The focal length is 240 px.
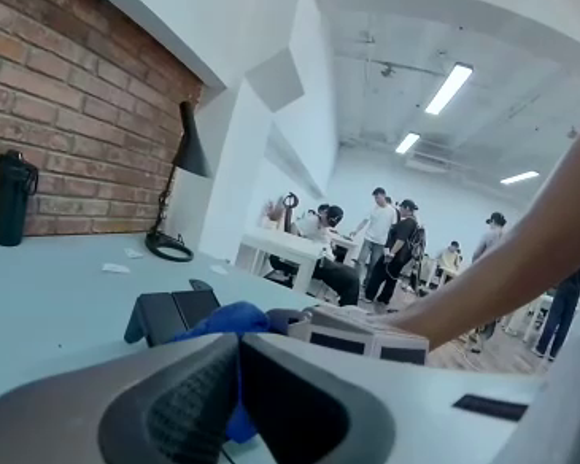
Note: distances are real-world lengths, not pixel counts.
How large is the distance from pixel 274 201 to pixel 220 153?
1627mm

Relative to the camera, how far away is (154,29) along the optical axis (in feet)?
1.53

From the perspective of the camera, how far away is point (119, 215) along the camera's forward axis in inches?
26.67

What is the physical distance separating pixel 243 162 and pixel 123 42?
69.7cm

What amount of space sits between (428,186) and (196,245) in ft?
18.27

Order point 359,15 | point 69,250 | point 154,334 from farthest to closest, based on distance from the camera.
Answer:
point 359,15 > point 69,250 > point 154,334

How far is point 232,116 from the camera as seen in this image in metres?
0.86

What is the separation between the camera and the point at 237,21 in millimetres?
716

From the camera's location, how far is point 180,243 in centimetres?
77.3

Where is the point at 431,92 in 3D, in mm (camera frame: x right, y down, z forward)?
(2174, -1976, 3099)

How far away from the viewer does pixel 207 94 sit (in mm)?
864

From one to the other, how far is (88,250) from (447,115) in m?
4.84

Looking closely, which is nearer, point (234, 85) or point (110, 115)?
point (110, 115)

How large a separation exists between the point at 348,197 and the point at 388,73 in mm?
2724

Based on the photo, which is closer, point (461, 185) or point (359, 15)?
point (359, 15)

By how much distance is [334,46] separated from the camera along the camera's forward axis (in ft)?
8.58

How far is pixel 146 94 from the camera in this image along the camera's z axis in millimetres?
619

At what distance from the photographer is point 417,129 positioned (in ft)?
14.41

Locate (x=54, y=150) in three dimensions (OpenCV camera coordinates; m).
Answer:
(-0.572, -0.199, 0.395)

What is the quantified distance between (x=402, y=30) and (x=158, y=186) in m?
2.96

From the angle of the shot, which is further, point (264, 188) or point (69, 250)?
point (264, 188)

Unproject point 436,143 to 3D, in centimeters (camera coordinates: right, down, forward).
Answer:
(314.0, -177.5, 467.6)

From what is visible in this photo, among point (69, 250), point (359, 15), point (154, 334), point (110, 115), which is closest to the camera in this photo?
point (154, 334)
